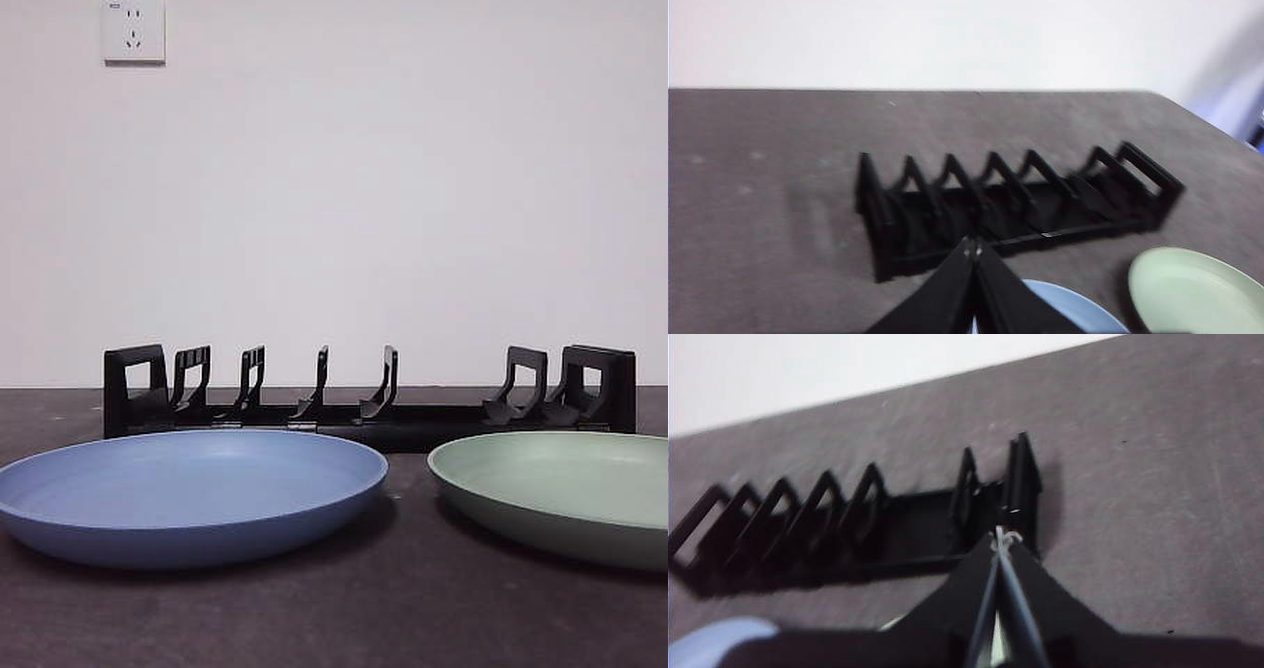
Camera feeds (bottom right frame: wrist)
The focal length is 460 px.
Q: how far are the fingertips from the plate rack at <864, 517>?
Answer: 41.7cm
